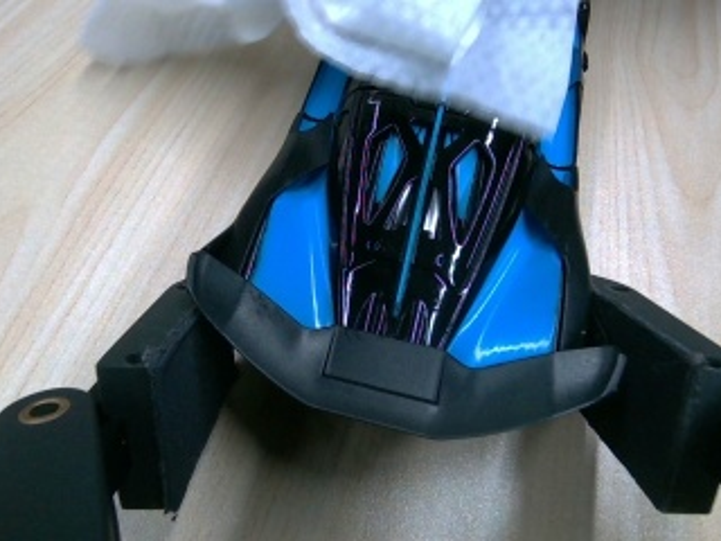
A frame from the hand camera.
### the depth at the toy car at (415, 226)? Answer in a sentence.
The depth is 8.8 cm.

### How far apart, point to point, are the toy car at (415, 226) and point (381, 89)? Tell me briefly.
Around 3.0 cm, point to point.

### Next, the distance between point (618, 206) and point (41, 82). Answer in a sentence.
I'd say 17.2 cm.

